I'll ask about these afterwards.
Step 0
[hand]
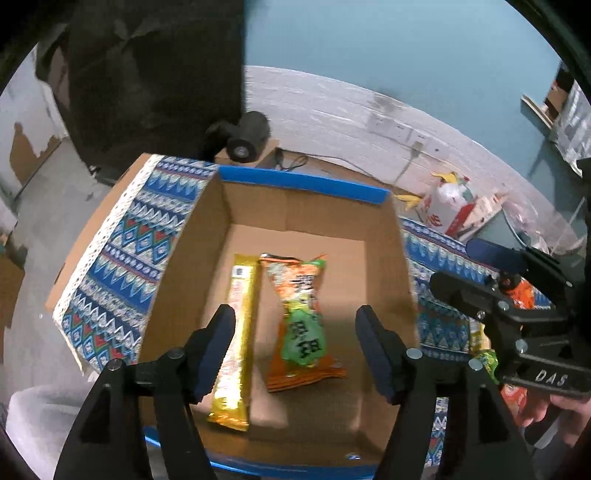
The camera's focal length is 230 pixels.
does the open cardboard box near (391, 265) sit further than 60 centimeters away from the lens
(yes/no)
No.
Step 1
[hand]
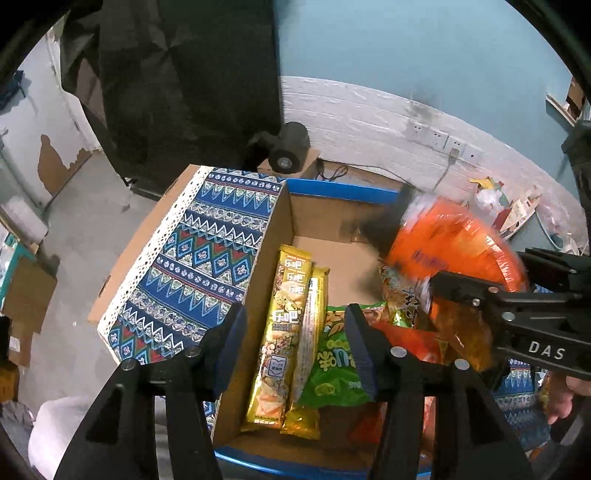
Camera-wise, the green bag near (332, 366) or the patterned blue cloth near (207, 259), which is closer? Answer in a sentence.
Pretty sure it's the green bag.
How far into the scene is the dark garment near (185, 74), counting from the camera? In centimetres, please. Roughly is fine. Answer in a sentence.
That's 34 centimeters.
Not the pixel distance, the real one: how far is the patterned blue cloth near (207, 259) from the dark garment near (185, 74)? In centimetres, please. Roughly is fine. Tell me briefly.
approx 41 centimeters
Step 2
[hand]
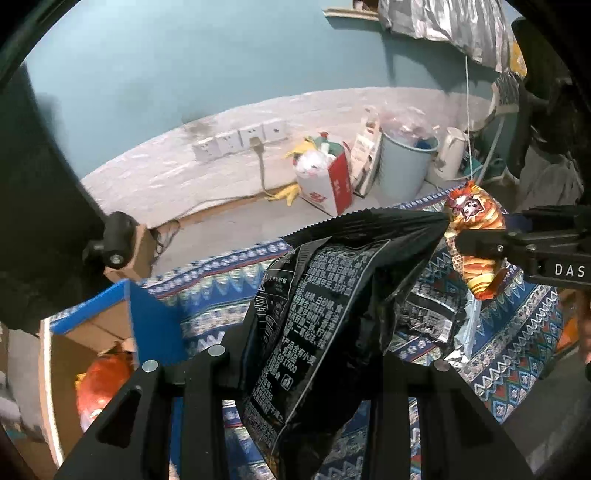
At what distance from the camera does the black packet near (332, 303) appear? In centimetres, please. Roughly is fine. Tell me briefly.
Maybe 7 centimeters.
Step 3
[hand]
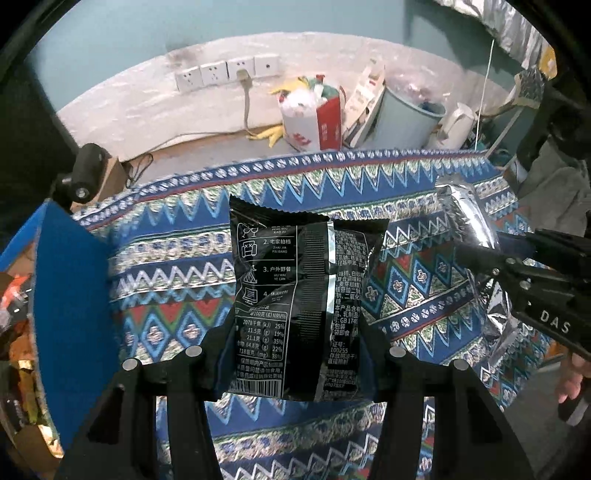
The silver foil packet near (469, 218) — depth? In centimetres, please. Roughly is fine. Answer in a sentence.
It's 13 centimeters away.
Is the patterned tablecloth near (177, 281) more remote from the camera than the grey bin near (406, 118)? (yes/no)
No.
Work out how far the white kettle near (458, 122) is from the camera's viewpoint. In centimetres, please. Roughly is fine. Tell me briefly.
Looks like 66 centimeters.
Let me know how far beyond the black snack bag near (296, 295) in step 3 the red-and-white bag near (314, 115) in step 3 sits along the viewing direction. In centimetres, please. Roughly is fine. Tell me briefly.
About 43 centimeters further away.
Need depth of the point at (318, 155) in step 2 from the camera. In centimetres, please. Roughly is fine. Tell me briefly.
Depth: 67 centimeters.
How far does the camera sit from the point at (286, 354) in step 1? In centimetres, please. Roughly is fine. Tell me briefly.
Roughly 22 centimeters.
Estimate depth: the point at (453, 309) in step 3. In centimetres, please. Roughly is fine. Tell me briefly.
21 centimeters, roughly.
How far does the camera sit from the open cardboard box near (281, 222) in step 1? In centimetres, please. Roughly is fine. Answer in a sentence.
The depth is 28 centimeters.
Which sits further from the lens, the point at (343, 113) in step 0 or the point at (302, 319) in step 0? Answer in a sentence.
The point at (343, 113) in step 0 is deeper.
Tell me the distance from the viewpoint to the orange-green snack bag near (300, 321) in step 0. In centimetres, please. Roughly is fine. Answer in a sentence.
That's 22 centimeters.
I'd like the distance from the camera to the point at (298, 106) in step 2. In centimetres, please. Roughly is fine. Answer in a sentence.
The camera is 67 centimeters from the point at (298, 106) in step 2.
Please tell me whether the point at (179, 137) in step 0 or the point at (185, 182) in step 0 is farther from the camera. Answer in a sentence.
It's the point at (179, 137) in step 0.
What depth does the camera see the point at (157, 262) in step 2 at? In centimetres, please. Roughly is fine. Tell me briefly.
About 82 centimeters.
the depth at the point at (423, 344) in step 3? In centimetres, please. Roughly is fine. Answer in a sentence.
That's 20 centimeters.
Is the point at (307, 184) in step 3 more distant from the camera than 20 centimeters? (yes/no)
Yes.
